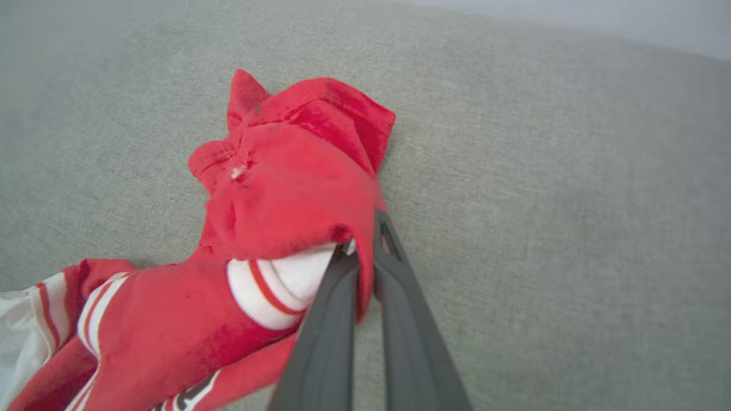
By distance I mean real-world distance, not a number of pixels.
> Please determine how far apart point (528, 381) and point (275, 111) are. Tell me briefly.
The Euclidean distance from point (528, 381) to point (275, 111) measures 8.6 inches.
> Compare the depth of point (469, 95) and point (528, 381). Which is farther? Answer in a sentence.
Between point (469, 95) and point (528, 381), the one lying at greater depth is point (469, 95).
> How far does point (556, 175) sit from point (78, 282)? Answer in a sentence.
Taking depth into account, point (78, 282) and point (556, 175) are 12.9 inches apart.
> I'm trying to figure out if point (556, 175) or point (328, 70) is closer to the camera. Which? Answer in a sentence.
Out of point (556, 175) and point (328, 70), closest to the camera is point (556, 175).
